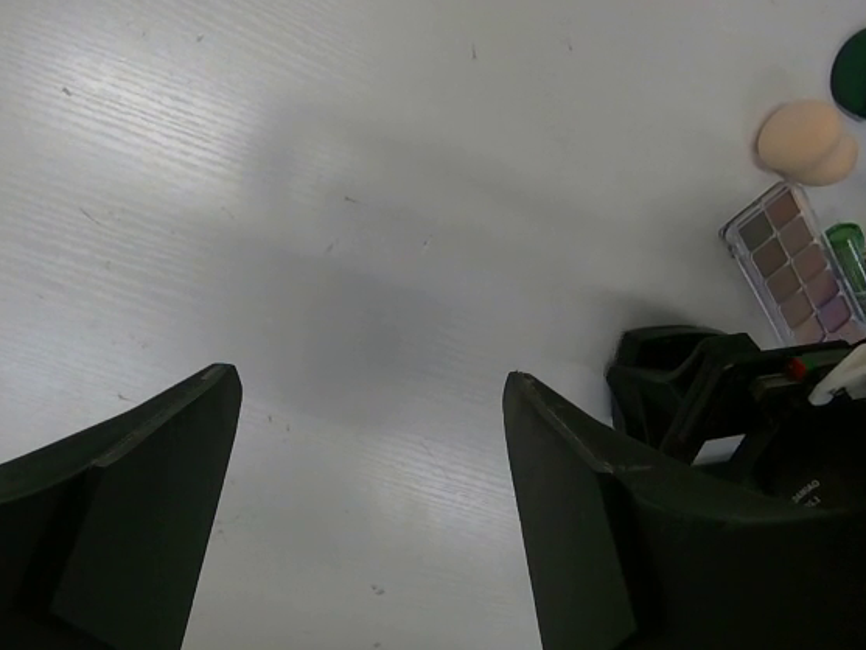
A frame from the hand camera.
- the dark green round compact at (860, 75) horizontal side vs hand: right
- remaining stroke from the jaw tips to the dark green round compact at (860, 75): 24.5 centimetres
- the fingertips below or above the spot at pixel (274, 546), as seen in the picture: above
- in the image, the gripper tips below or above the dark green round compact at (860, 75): below
